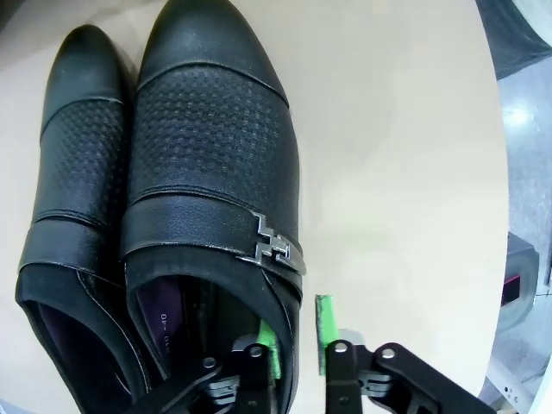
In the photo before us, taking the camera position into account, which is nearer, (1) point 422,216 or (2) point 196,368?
(2) point 196,368

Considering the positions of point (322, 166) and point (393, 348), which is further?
point (322, 166)

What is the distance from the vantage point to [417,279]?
0.679ft

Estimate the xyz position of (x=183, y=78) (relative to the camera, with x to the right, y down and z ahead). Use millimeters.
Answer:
(-47, -70, 144)

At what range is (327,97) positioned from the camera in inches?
7.48

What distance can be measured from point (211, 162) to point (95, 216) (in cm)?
6.4

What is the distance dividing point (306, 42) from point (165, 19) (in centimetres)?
9.2

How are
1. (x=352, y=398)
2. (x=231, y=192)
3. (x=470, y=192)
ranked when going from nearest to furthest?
(x=352, y=398), (x=231, y=192), (x=470, y=192)

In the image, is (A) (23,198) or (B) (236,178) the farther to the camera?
(A) (23,198)

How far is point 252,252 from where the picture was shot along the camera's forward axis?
12.1cm

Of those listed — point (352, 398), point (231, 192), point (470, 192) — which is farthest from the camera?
point (470, 192)

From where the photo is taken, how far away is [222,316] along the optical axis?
134 millimetres

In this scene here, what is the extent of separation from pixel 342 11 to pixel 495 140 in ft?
0.48

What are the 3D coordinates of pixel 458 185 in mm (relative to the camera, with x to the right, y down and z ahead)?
(131, -21, 196)

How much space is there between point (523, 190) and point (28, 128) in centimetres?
155.3

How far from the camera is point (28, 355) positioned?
0.23 metres

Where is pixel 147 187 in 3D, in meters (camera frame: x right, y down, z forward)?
(-0.054, -0.012, 0.125)

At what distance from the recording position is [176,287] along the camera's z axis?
0.13 metres

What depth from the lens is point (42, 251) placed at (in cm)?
11.4

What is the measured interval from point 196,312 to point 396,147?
0.16m

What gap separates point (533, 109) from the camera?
99.4 cm

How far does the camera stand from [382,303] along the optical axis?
21.0cm

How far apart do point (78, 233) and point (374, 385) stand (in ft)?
0.45
